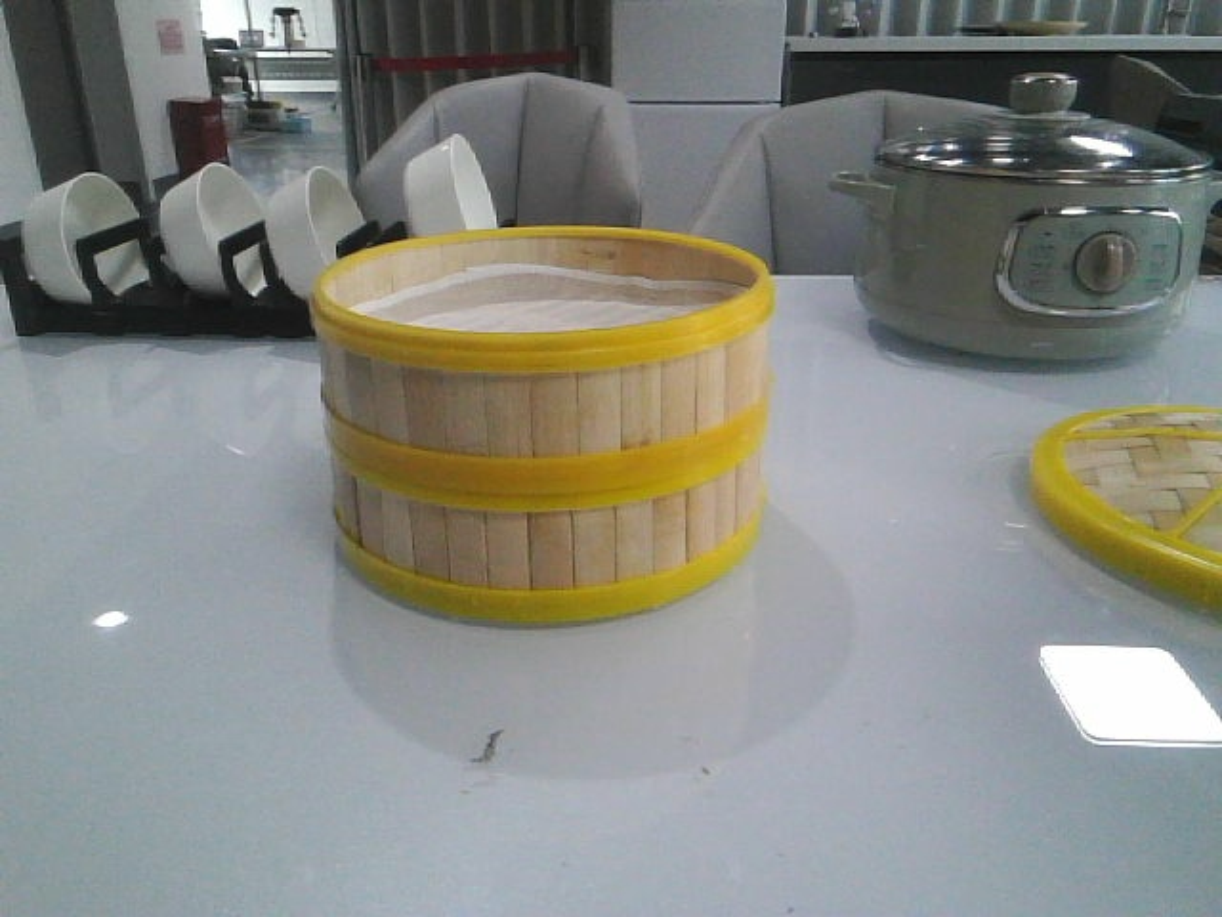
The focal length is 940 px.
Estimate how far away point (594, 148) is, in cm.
149.9
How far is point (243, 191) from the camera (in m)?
0.835
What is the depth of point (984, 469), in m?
0.544
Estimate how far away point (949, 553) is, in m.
0.464
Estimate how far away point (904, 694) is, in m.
0.364
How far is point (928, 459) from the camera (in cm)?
55.9
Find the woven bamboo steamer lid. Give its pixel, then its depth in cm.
(1144, 482), 45.9 cm
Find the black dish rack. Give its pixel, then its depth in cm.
(125, 293), 84.4 cm
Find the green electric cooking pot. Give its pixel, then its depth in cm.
(1009, 266), 64.2 cm
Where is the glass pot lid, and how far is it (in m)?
(1043, 130), 0.698 m
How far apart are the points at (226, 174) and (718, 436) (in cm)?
60.4
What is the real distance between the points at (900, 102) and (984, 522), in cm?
79.7
